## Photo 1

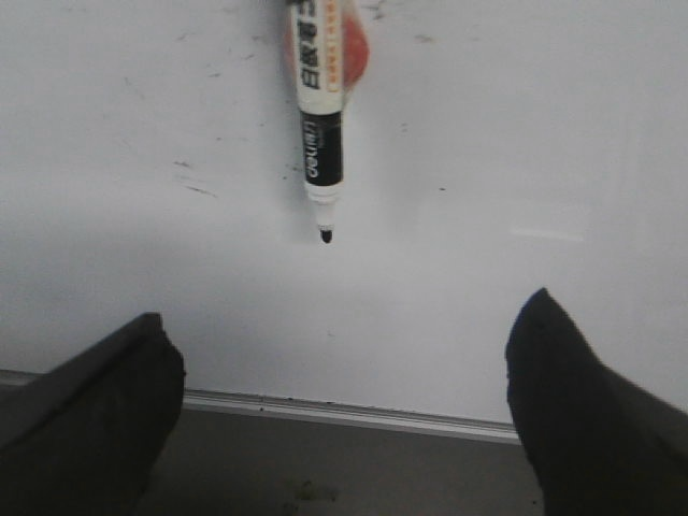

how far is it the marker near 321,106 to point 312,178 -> Approx. 1.1 in
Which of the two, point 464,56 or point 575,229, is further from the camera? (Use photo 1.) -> Point 575,229
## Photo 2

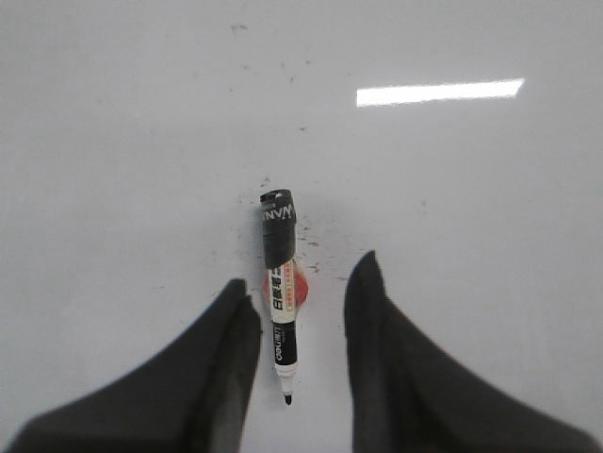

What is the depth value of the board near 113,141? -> Approx. 11.4 in
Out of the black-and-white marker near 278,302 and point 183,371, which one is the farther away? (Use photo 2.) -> The black-and-white marker near 278,302
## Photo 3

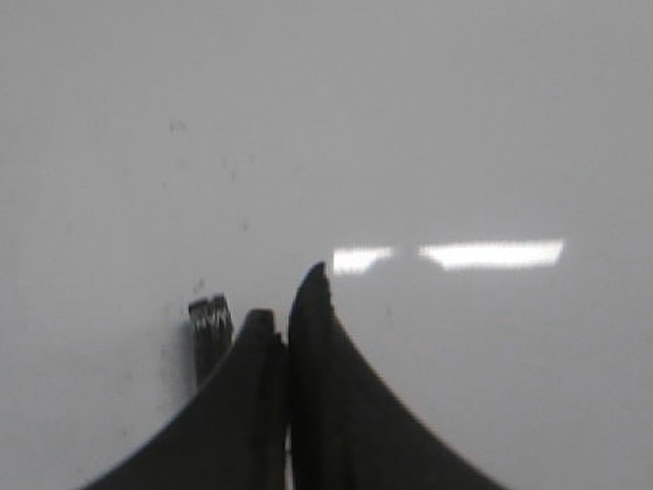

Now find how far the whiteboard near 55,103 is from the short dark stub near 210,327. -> Approx. 6.0 in
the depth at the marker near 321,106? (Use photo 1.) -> Approx. 6.9 in
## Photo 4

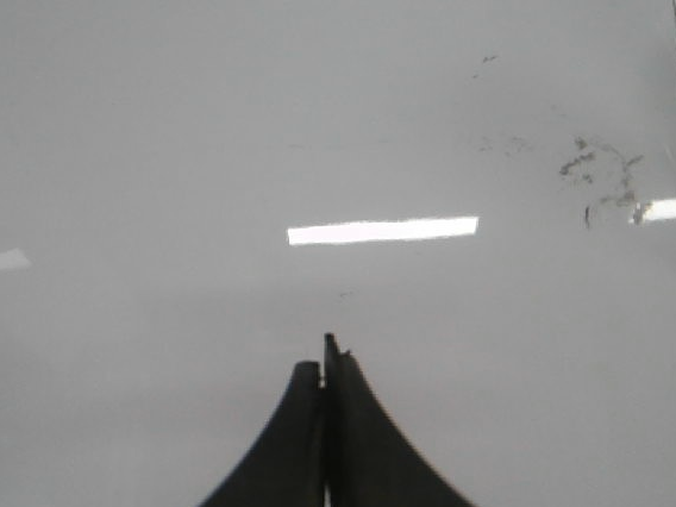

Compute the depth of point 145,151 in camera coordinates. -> Approx. 15.0 in
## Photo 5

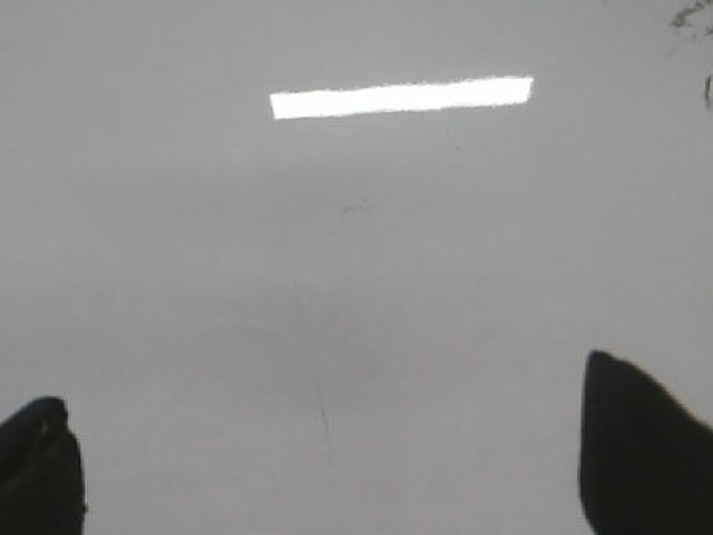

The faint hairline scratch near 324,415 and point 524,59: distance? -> Approx. 7.0 in
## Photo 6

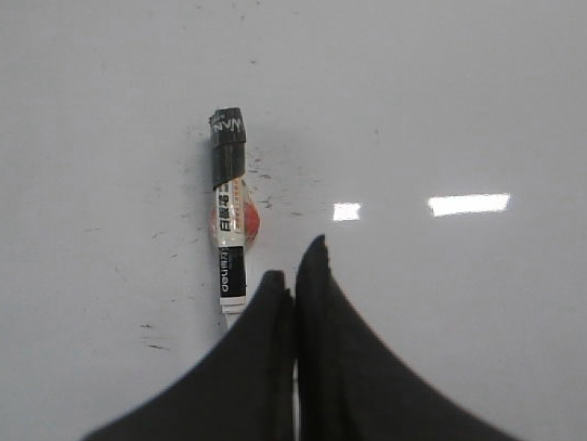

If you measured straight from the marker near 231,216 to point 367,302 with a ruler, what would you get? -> Approx. 3.9 in
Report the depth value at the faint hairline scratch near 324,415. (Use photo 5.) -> Approx. 13.5 in
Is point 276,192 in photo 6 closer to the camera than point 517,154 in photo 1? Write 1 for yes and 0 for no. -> 0
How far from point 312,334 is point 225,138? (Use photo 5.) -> Approx. 3.7 in
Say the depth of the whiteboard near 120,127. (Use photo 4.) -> Approx. 15.1 in
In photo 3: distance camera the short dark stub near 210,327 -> Approx. 13.3 in
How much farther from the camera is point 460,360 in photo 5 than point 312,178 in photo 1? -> 5.9 in
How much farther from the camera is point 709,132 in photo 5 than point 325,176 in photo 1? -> 5.8 in
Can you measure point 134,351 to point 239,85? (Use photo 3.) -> Approx. 6.1 in
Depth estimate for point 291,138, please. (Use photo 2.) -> Approx. 11.2 in
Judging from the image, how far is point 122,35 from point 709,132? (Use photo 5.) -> Approx. 10.1 in
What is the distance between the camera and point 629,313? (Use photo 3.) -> Approx. 15.1 in
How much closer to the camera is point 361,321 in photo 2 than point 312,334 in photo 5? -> 9.6 in
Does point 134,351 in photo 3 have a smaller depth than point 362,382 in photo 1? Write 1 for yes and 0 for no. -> 0
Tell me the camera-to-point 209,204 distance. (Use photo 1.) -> Approx. 9.3 in
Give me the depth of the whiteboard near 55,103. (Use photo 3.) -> Approx. 14.5 in
